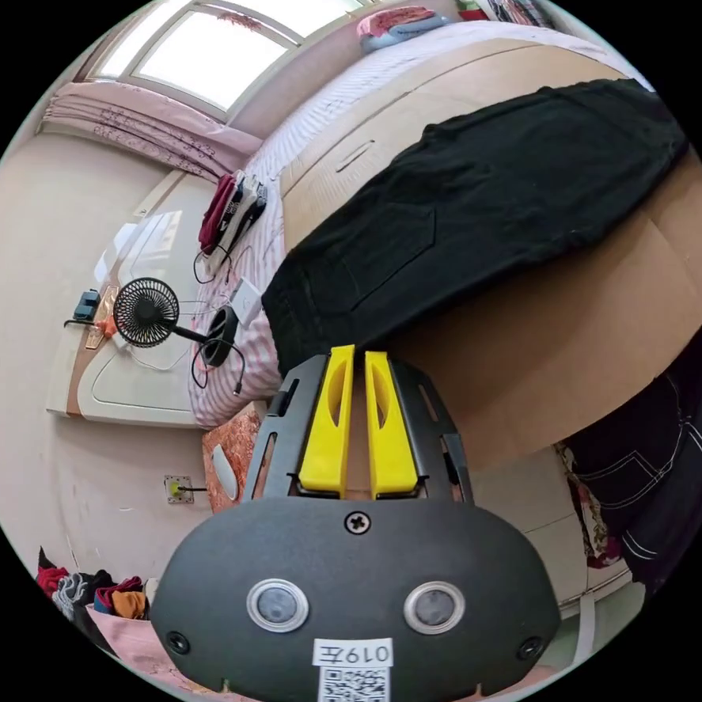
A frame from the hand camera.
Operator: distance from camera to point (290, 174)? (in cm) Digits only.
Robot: 72.2
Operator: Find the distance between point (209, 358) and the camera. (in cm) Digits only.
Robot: 69.8
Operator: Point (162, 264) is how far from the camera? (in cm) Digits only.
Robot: 99.3
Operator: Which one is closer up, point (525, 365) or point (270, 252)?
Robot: point (525, 365)
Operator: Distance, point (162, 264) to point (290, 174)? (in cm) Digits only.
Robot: 94.7
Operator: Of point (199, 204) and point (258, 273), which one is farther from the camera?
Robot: point (199, 204)
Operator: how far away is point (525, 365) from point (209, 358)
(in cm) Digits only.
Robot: 85.0
